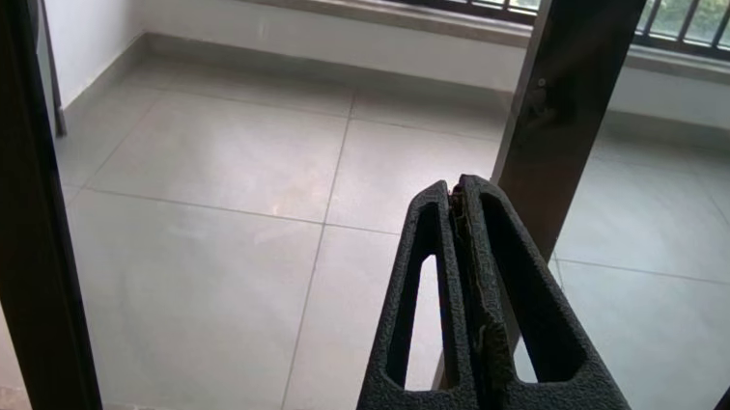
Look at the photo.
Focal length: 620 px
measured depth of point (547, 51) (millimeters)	566
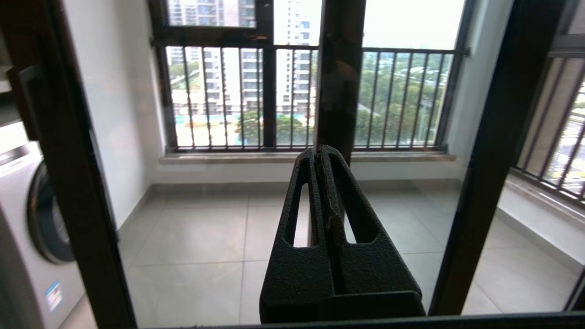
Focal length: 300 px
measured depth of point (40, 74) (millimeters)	507
